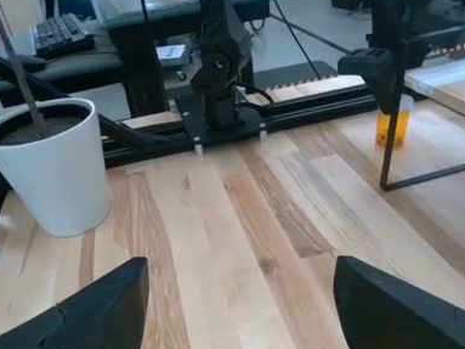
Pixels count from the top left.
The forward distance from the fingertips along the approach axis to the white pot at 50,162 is 0.326 m.
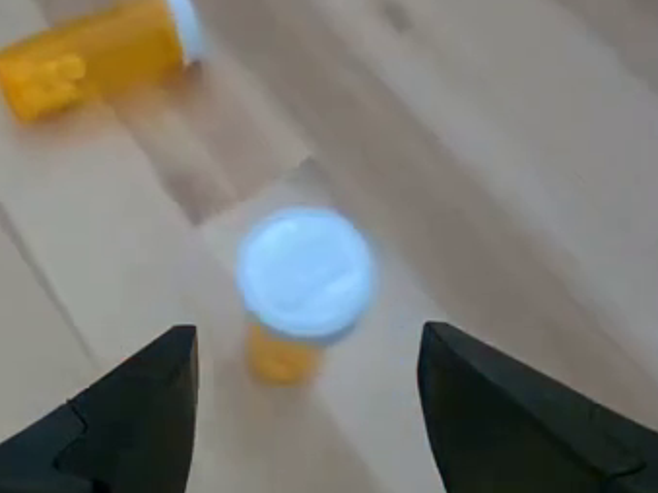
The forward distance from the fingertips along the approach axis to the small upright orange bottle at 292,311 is 0.007 m.
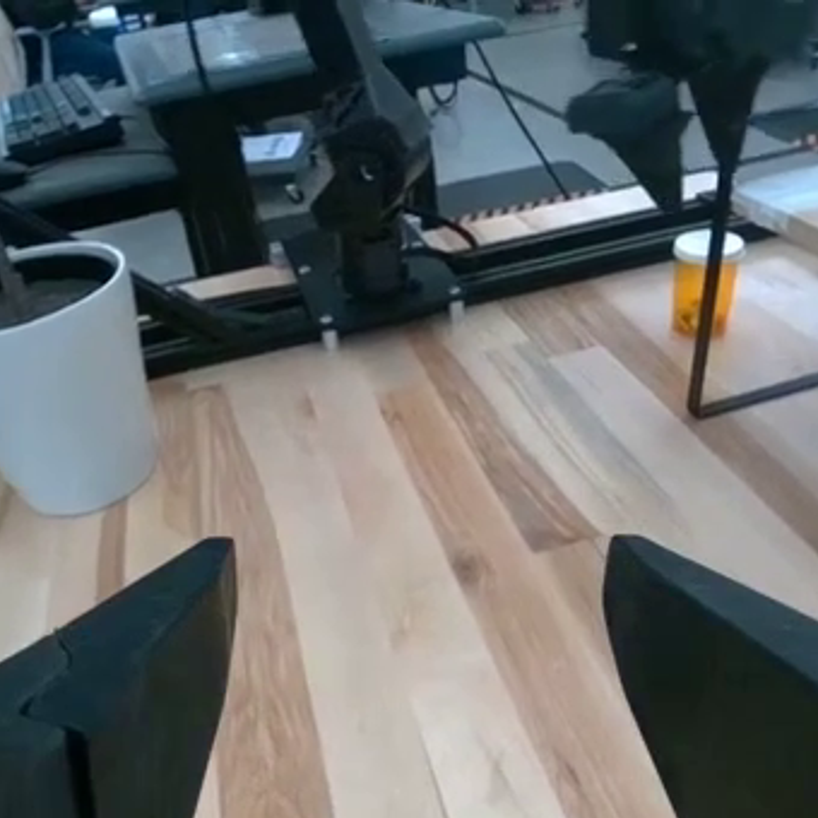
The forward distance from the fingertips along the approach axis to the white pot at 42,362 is 0.324 m.
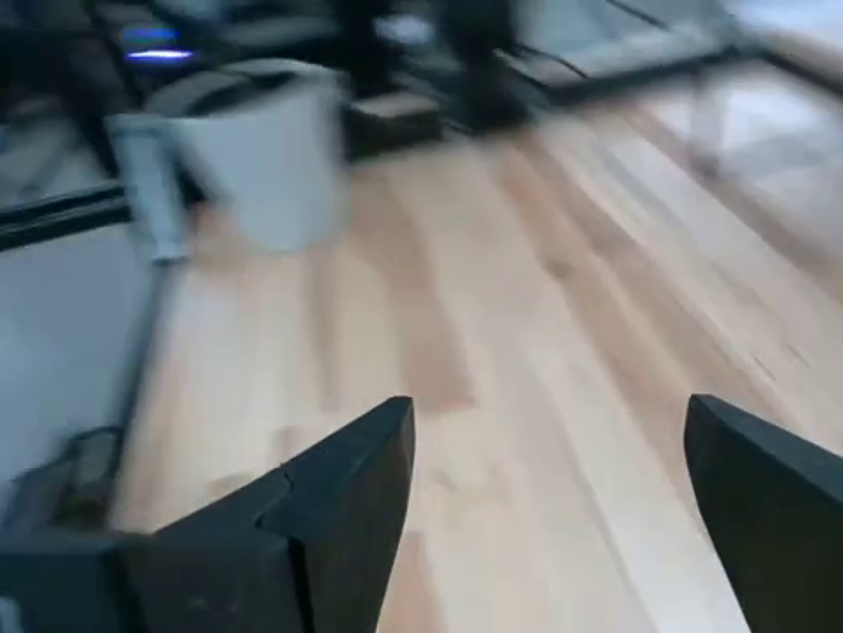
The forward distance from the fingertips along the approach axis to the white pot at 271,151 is 0.401 m.
